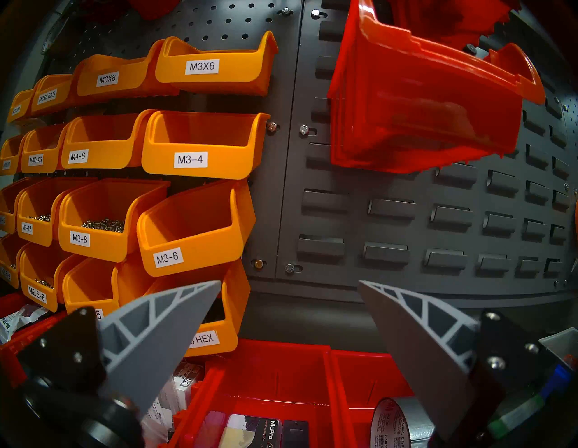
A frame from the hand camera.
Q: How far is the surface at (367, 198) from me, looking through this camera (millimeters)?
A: 236 mm
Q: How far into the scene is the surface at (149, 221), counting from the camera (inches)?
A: 7.2 in
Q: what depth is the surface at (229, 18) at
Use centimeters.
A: 22.8 cm
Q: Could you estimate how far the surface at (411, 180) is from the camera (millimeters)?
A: 232 mm
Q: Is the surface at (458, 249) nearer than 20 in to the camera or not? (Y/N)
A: Y
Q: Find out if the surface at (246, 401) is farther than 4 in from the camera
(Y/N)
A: Y
